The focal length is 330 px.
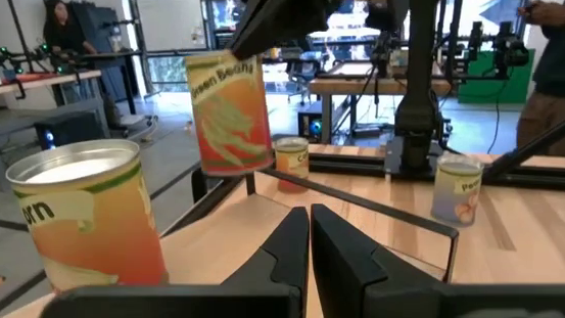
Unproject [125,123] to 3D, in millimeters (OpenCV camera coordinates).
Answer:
(-1935, -439, 4015)

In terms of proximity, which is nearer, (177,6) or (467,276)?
(467,276)

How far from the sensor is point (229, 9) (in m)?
4.809

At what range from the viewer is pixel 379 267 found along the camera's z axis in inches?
2.54

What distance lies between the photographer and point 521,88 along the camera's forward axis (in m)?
4.100

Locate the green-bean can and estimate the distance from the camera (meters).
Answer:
(230, 112), 0.269 meters

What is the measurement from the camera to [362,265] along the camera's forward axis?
0.066 m

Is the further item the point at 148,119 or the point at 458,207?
the point at 148,119

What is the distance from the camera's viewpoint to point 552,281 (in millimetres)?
415

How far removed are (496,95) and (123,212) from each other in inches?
191.95

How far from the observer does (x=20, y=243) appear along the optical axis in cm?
204.6

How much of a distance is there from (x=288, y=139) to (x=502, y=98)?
453.1 centimetres

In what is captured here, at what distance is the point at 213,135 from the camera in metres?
0.275

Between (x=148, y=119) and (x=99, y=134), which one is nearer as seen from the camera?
(x=99, y=134)

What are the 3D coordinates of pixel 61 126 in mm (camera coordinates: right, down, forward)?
(-2064, -306, 3029)

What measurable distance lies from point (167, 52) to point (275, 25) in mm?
5284

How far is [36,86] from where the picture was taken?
277.6cm

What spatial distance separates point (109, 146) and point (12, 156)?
12.312 ft
